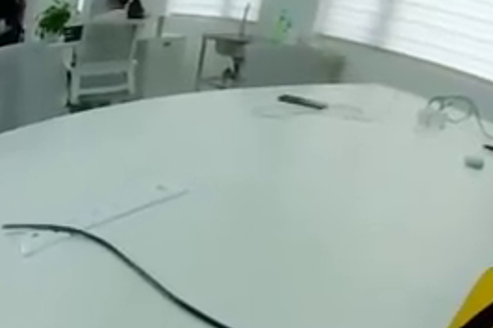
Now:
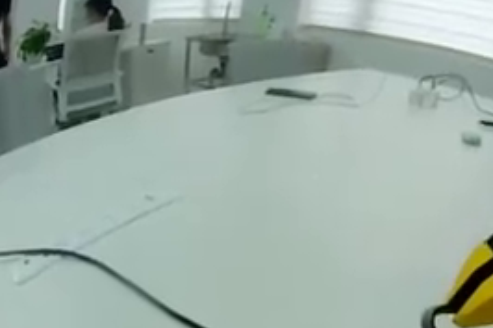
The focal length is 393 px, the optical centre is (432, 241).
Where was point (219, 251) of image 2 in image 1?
[226, 246]
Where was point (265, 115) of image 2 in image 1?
[278, 120]
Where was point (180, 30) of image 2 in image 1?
[197, 26]
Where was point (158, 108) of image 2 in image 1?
[172, 102]
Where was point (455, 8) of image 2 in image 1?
[469, 31]
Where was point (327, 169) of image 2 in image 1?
[333, 179]
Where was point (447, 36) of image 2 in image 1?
[459, 58]
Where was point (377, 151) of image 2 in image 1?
[383, 165]
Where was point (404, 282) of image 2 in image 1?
[401, 292]
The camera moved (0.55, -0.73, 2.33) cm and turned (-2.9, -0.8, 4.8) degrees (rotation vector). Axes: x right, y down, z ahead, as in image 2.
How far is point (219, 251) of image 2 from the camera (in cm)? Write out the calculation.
Same point in image 1: (226, 246)
Lens distortion: too large to triangulate
Depth: about 43.5 cm
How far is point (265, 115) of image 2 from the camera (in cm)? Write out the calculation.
Same point in image 1: (278, 120)
Lens distortion: too large to triangulate
Depth: about 94.7 cm
